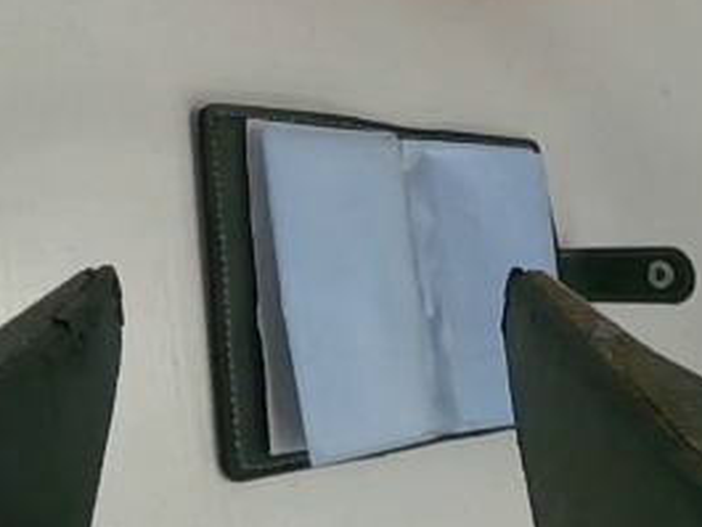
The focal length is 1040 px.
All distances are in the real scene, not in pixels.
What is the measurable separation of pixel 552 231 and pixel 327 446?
13.9cm

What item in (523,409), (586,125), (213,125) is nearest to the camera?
(523,409)

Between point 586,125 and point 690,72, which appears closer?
point 586,125

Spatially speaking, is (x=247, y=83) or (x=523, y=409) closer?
(x=523, y=409)

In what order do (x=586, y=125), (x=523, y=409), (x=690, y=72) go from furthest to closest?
(x=690, y=72) → (x=586, y=125) → (x=523, y=409)

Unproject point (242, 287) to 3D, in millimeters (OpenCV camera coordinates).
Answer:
(-29, 6, 280)

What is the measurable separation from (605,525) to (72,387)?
59 millimetres

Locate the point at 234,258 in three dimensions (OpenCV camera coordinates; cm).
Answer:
(-3.1, -0.2, 27.9)

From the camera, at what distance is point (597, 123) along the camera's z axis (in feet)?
1.402

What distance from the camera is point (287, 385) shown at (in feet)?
0.936

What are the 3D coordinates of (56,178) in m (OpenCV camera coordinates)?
(-0.072, -0.021, 0.252)

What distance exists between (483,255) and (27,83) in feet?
0.532

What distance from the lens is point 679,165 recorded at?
1.543 ft

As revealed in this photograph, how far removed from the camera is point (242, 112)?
28.8 cm

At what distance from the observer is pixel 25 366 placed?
0.343 ft

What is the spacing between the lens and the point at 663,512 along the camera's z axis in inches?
3.30

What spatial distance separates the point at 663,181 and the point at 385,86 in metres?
0.174

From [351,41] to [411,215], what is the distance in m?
0.060

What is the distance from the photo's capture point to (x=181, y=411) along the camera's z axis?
0.885ft

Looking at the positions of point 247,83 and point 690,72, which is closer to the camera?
point 247,83

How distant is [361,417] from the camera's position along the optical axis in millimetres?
296

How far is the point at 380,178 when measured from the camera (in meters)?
0.316

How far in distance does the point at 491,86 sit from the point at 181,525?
198 mm
